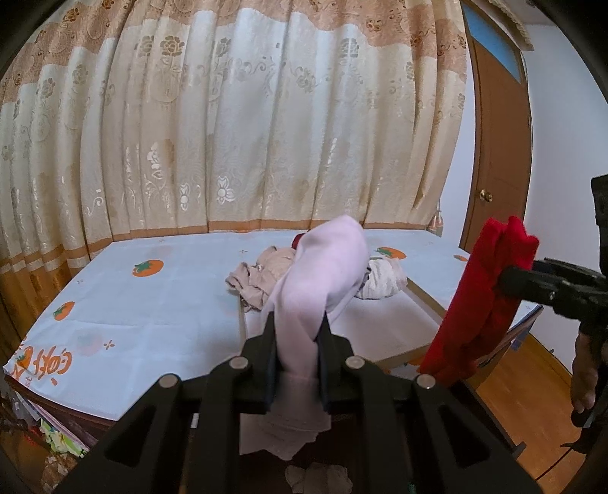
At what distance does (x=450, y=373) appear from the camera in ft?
0.459

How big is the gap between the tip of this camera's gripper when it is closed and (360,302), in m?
0.281

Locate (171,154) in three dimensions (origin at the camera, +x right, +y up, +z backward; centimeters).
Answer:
(-35.1, 29.3, -53.0)

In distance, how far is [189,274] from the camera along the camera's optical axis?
443 millimetres

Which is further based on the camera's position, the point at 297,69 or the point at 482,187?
the point at 482,187

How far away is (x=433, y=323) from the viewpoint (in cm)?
33.2

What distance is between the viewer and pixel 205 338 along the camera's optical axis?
0.288 metres

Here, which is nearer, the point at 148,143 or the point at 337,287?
the point at 337,287

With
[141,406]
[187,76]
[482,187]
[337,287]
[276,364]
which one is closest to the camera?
[141,406]

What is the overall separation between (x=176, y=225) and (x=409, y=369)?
68.3 centimetres

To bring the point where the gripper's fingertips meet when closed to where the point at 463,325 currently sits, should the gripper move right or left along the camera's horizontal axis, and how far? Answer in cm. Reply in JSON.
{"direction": "right", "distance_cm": 11.4}

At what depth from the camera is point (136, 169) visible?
0.503 meters

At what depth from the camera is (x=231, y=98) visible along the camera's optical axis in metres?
0.488

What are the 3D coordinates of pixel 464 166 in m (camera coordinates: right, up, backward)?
(0.780, 0.436, -0.813)

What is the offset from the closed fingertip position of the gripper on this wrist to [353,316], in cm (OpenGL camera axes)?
(9.0, -5.5, -22.1)

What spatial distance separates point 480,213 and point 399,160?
0.705 meters

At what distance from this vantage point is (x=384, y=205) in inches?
29.73

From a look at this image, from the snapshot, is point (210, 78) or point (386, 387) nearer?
point (386, 387)

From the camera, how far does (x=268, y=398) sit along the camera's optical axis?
6.9cm

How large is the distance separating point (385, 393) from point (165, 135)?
0.699 meters

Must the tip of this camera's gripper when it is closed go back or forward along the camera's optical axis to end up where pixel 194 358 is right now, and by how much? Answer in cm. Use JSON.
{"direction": "forward", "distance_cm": 12.2}

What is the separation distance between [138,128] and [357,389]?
0.713m

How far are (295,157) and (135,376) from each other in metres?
0.635

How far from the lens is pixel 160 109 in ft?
1.478

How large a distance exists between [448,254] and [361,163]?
1.317 feet

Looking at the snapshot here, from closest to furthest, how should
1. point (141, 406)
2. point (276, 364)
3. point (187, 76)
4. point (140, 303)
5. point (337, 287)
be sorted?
point (141, 406), point (276, 364), point (337, 287), point (140, 303), point (187, 76)

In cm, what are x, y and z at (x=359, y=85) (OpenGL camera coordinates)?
(18.6, 52.2, -53.5)
